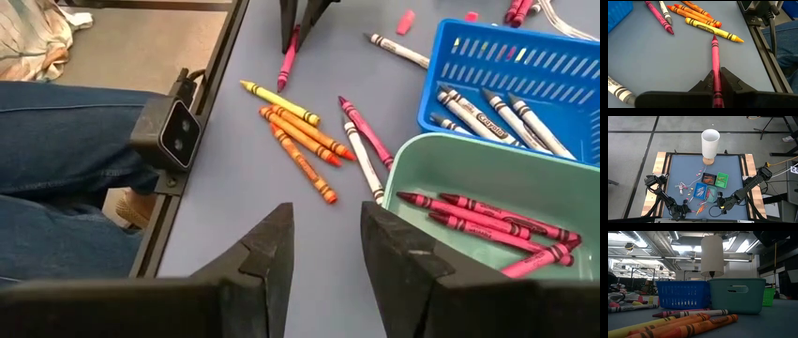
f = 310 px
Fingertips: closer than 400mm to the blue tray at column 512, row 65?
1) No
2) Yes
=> 2)
